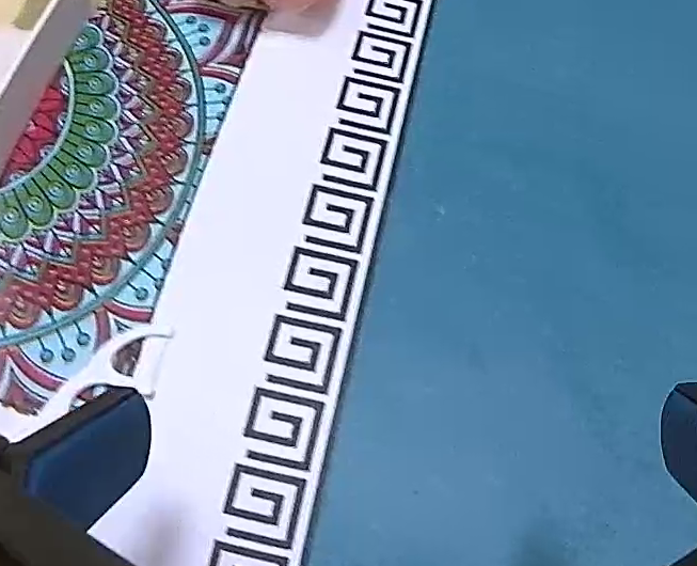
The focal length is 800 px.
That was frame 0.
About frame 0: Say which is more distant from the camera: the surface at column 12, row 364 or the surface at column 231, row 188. the surface at column 231, row 188
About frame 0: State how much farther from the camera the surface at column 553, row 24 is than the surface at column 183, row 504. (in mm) around 96 millimetres
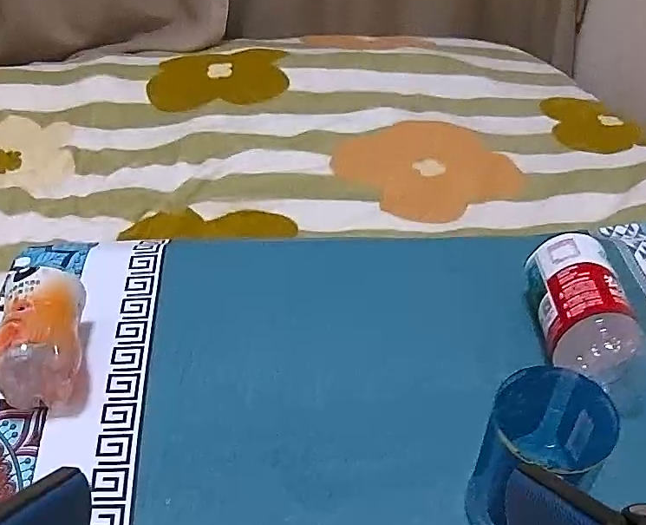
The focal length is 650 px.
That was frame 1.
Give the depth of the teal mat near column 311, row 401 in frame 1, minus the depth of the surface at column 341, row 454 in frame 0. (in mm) 158 millimetres
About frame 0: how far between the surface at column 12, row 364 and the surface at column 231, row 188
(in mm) around 94 millimetres
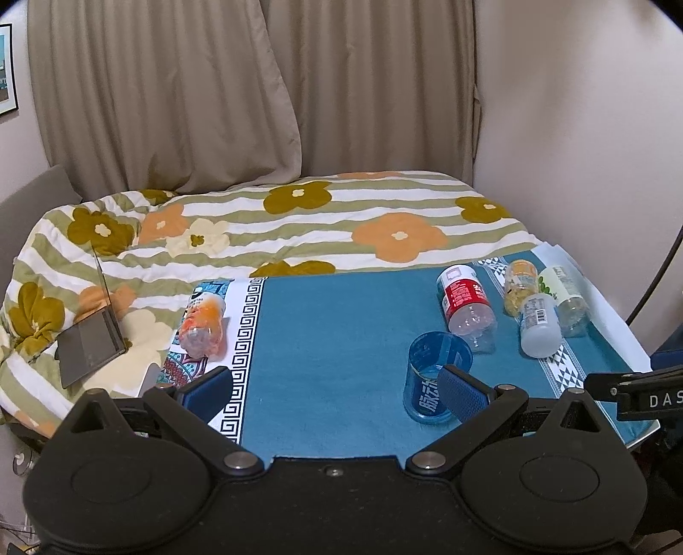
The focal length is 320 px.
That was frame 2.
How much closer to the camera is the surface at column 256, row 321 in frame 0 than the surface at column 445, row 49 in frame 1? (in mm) 1103 millimetres
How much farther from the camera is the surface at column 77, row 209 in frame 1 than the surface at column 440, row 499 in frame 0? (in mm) 650 millimetres
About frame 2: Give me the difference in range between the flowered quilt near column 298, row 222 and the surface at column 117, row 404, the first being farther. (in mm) around 963 millimetres
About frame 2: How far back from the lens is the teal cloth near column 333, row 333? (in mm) around 434 millimetres
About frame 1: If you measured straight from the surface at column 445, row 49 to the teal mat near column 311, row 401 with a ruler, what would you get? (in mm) around 1141 millimetres
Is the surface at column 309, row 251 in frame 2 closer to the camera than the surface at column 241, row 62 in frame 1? yes
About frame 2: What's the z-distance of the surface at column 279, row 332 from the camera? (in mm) around 439 millimetres
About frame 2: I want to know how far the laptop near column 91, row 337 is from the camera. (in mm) around 681 millimetres
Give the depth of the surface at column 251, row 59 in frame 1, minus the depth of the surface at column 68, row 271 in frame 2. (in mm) 400 millimetres
